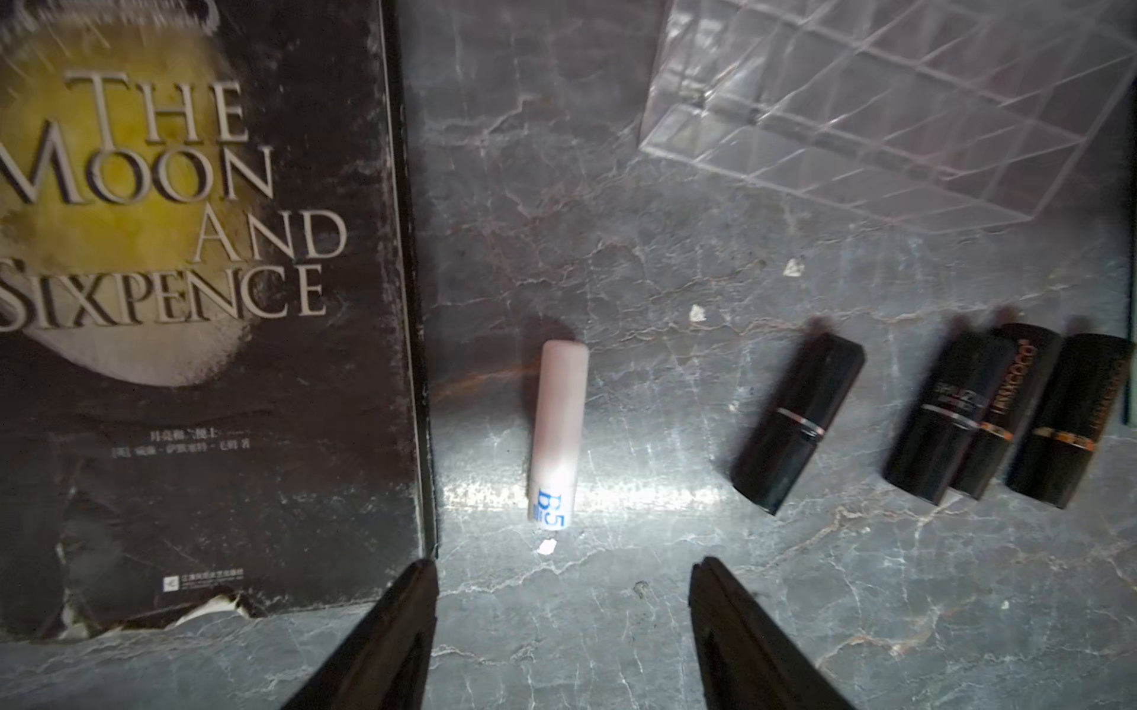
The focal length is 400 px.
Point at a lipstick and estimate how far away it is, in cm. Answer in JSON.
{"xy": [819, 380], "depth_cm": 16.7}
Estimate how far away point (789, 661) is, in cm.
6.3
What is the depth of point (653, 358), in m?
0.17
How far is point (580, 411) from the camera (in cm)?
15.6
